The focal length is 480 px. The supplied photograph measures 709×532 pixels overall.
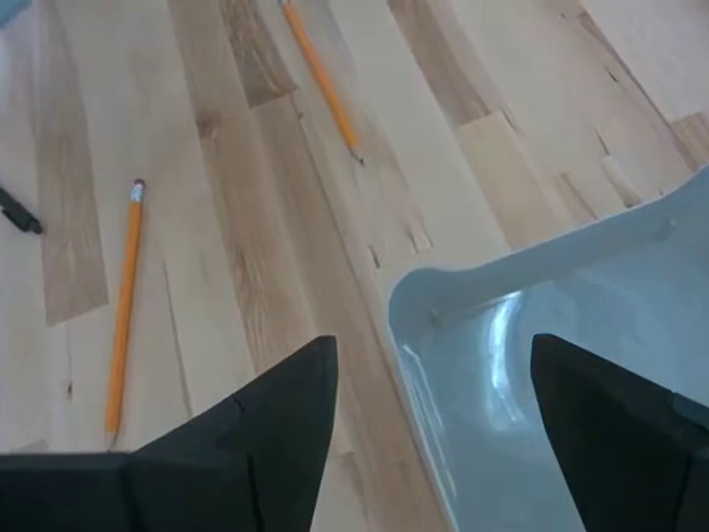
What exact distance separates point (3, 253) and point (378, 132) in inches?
11.48

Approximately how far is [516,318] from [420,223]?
8.6 centimetres

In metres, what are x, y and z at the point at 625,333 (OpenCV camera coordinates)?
(0.153, 0.038, 0.259)

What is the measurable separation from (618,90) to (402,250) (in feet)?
0.614

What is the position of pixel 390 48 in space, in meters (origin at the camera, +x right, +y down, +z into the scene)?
(0.028, -0.168, 0.371)

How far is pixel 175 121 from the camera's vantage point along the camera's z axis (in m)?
0.386

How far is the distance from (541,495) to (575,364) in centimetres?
19.4

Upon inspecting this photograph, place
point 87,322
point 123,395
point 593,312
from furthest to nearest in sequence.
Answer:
point 87,322 > point 123,395 > point 593,312

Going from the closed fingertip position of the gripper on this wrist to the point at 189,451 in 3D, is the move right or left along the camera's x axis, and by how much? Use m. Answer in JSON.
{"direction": "left", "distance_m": 0.038}

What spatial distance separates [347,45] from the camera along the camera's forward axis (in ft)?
1.246

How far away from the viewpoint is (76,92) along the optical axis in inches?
16.52

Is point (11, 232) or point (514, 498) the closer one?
point (514, 498)

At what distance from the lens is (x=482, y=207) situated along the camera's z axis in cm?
30.8

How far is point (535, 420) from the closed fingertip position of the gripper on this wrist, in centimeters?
17.8

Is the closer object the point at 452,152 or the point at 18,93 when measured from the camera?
the point at 452,152

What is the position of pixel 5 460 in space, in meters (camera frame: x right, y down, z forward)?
(-0.027, 0.015, 0.038)

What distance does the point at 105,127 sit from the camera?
398 mm

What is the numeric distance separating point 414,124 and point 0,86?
37.0 centimetres

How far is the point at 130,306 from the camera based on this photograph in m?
0.333

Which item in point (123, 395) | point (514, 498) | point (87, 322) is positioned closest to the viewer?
point (514, 498)

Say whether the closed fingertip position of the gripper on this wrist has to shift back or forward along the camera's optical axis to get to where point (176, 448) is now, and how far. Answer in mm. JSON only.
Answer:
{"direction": "back", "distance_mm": 47}

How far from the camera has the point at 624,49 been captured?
328mm

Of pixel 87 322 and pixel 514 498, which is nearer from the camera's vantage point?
pixel 514 498

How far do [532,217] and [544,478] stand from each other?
0.153 metres

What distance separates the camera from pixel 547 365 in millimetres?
94

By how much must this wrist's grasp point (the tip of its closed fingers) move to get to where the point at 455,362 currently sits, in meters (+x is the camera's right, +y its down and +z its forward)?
(0.040, 0.036, 0.165)

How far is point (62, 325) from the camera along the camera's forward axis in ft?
1.112
